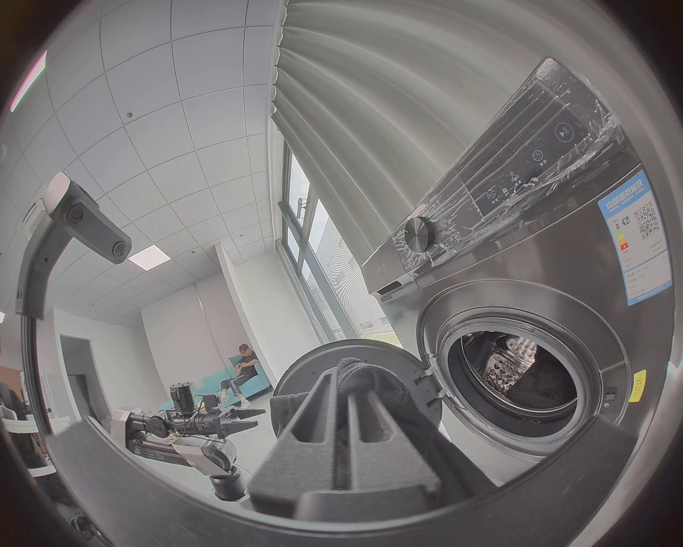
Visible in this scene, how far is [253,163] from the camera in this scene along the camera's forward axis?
6.889ft

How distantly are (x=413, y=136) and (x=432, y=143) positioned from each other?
0.300ft

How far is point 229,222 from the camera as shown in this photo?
280.3 centimetres

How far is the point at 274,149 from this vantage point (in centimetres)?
206.8

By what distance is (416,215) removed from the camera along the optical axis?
0.289 metres

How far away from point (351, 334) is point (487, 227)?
2.740 meters

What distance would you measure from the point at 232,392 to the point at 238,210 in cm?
309.9

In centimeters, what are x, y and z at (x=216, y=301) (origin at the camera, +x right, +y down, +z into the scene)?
(-279.5, 63.0, 359.1)

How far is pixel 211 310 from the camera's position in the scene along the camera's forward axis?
11.539 ft

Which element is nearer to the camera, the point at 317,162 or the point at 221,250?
the point at 317,162

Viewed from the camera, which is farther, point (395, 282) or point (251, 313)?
point (251, 313)

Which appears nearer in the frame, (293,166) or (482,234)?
(482,234)

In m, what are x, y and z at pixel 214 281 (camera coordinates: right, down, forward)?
(-2.923, 0.185, 3.714)

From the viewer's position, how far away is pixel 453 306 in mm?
298

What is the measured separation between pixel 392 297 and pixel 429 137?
2.066 feet

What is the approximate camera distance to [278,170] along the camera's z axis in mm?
2435

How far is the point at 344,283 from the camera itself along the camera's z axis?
248.4 centimetres
